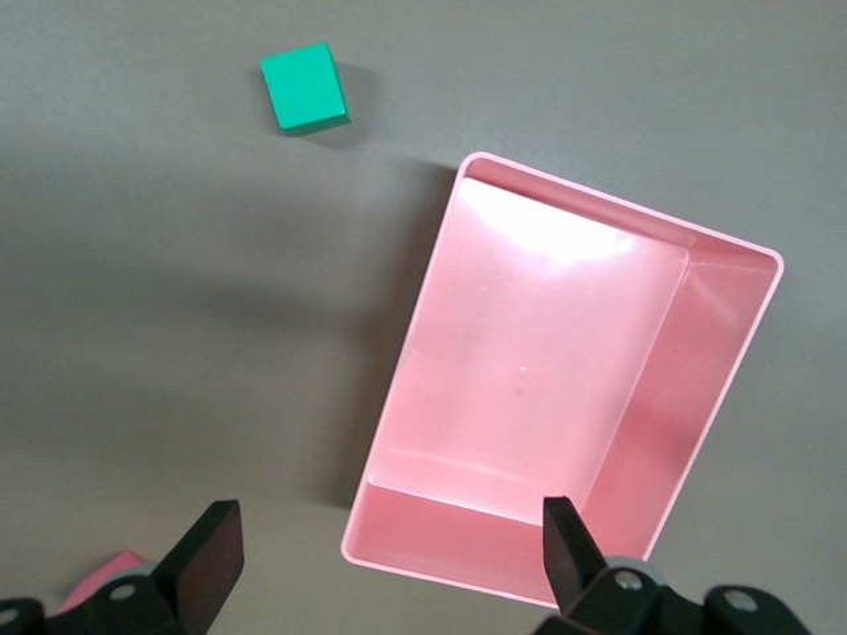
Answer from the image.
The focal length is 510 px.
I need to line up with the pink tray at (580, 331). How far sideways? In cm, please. 15.2 cm right
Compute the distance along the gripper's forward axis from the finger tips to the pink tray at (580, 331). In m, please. Roughly 0.299 m
